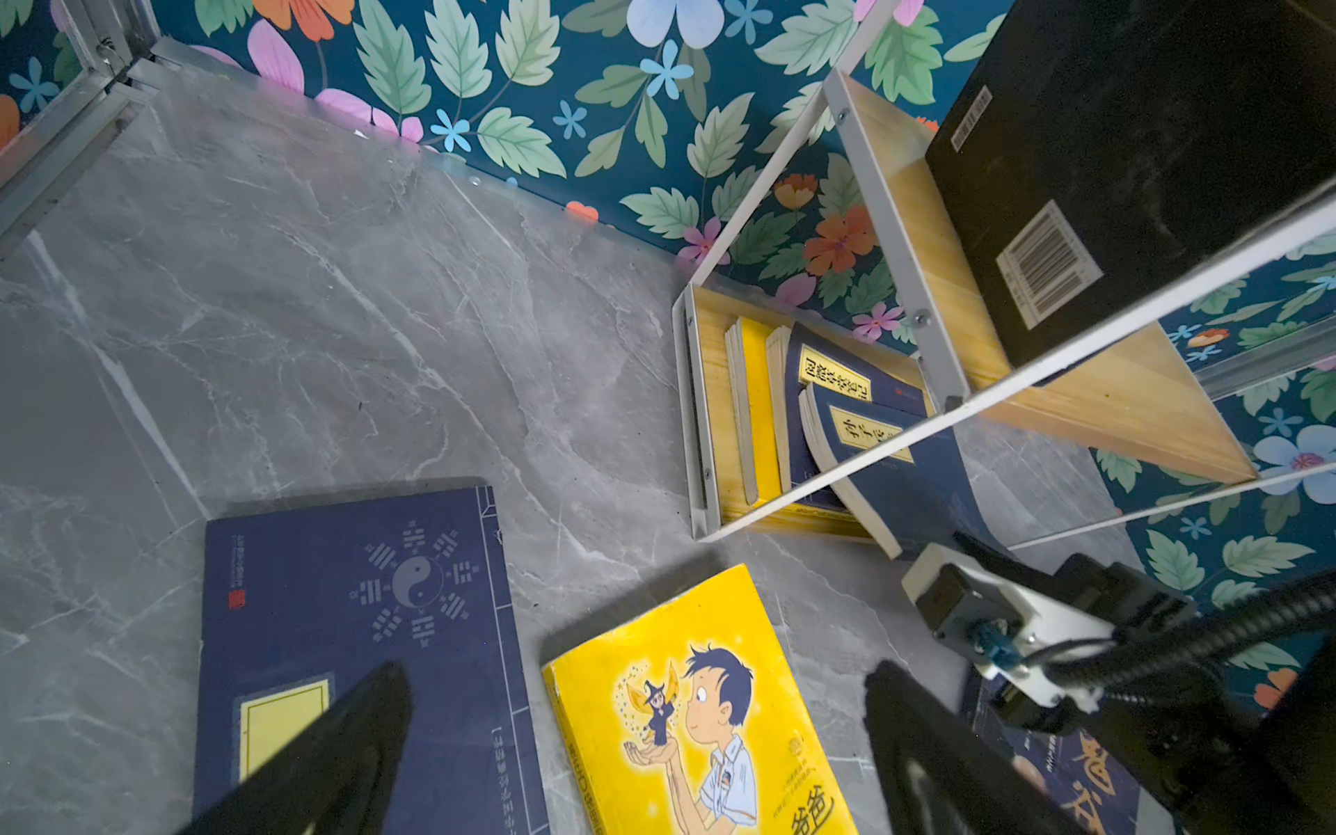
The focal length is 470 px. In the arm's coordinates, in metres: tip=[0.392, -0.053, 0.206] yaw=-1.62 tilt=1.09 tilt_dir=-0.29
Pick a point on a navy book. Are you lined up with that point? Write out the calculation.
Navy book: pixel (340, 586)
Going straight down, the gripper lands at: (480, 725)
Error right in the picture ~ -0.077 m
Error up in the picture ~ 0.053 m
Picture right, in the arm's axes = (cos(yaw), sin(yaw)) = (cos(-1.62), sin(-1.62)) = (-0.049, -0.999)
Picture up, in the arm's axes = (-sin(yaw), cos(yaw)) = (0.999, -0.049)
Move = error right * picture right + error up * picture up = -0.077 * (-0.049, -0.999) + 0.053 * (0.999, -0.049) = (0.057, 0.074) m
Goal = tip + move = (0.392, -0.053) + (0.057, 0.074) = (0.449, 0.021) m
Length of the move = sqrt(0.057**2 + 0.074**2) = 0.093 m
Lined up (within 0.02 m)? 0.093 >= 0.02, so no
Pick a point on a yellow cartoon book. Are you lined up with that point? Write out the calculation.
Yellow cartoon book: pixel (693, 746)
Going straight down, the gripper lands at: (480, 725)
Error right in the picture ~ 0.121 m
Error up in the picture ~ -0.010 m
Picture right, in the arm's axes = (cos(yaw), sin(yaw)) = (cos(-1.62), sin(-1.62)) = (-0.049, -0.999)
Picture up, in the arm's axes = (-sin(yaw), cos(yaw)) = (0.999, -0.049)
Move = error right * picture right + error up * picture up = 0.121 * (-0.049, -0.999) + (-0.010) * (0.999, -0.049) = (-0.016, -0.120) m
Goal = tip + move = (0.392, -0.053) + (-0.016, -0.120) = (0.376, -0.173) m
Length of the move = sqrt((-0.016)**2 + (-0.120)**2) = 0.121 m
Lined up (within 0.02 m)? 0.121 >= 0.02, so no
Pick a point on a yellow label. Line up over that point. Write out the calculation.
Yellow label: pixel (818, 369)
Going straight down, the gripper lands at: (480, 725)
Error right in the picture ~ 0.196 m
Error up in the picture ~ 0.212 m
Picture right, in the arm's axes = (cos(yaw), sin(yaw)) = (cos(-1.62), sin(-1.62)) = (-0.049, -0.999)
Picture up, in the arm's axes = (-sin(yaw), cos(yaw)) = (0.999, -0.049)
Move = error right * picture right + error up * picture up = 0.196 * (-0.049, -0.999) + 0.212 * (0.999, -0.049) = (0.202, -0.206) m
Goal = tip + move = (0.392, -0.053) + (0.202, -0.206) = (0.594, -0.259) m
Length of the move = sqrt(0.202**2 + (-0.206)**2) = 0.289 m
Lined up to begin with (within 0.02 m)? 0.289 >= 0.02, so no
